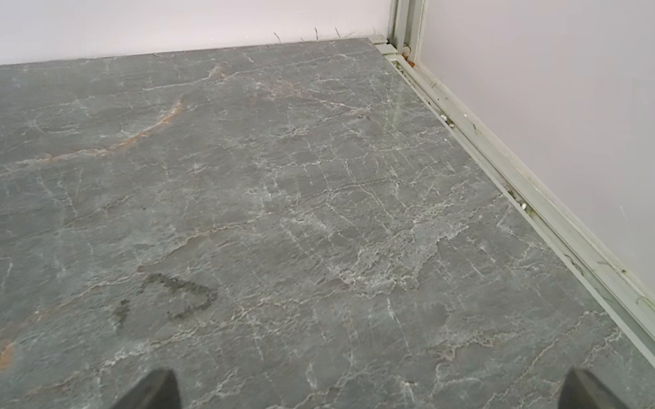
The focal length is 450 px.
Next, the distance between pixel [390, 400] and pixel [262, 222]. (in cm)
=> I'd say 13.0 cm.
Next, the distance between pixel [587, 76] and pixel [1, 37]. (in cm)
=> I'd say 52.6 cm.
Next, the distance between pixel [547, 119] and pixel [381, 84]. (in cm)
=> I'd say 16.0 cm.
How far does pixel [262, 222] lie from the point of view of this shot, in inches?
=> Estimated at 11.8 in.
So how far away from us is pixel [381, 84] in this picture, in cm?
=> Pixel [381, 84] sits about 43.3 cm away.
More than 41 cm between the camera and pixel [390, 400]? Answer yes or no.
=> no
